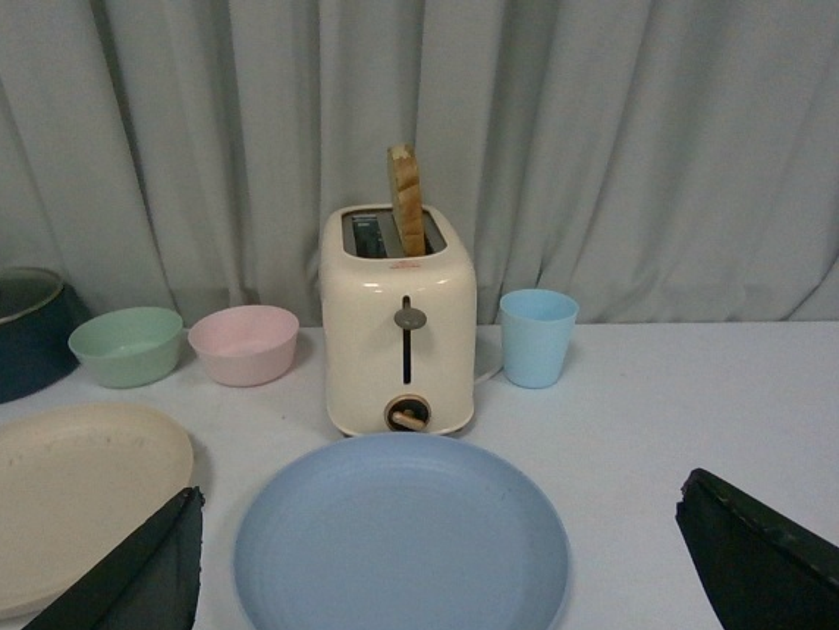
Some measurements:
Relative to the claw's center line in the wrist camera, how far up or down is the blue plate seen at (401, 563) in centimeters? Use a full sentence. From the hand camera's perspective, the blue plate is offset from the gripper centerline by 25.7cm down.
What's the forward offset of the blue plate from the fingertips along the tool axis in centimeters? Use a full sentence. Counting only the direction the gripper points, the blue plate is ahead of the jaw tips by 20.5cm.
